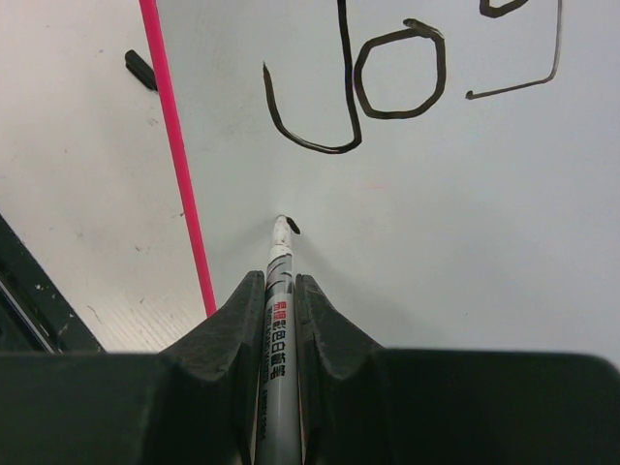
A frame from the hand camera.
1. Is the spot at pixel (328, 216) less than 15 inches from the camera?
Yes.
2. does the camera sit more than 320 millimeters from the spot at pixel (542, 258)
No.
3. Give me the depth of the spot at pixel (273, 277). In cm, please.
13.9 centimeters.
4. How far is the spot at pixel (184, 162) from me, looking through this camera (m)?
0.169 meters.
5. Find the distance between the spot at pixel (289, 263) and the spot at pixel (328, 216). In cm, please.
4.6 centimeters.
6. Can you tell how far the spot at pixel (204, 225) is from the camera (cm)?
18.4 centimeters.
